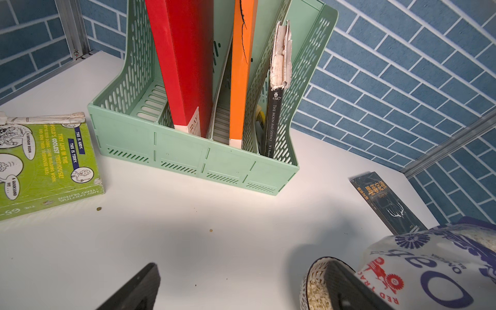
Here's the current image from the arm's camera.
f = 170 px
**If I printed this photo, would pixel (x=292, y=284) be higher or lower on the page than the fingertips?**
lower

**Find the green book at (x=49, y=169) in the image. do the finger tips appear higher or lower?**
lower

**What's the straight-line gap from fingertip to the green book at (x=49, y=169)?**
27.9 cm

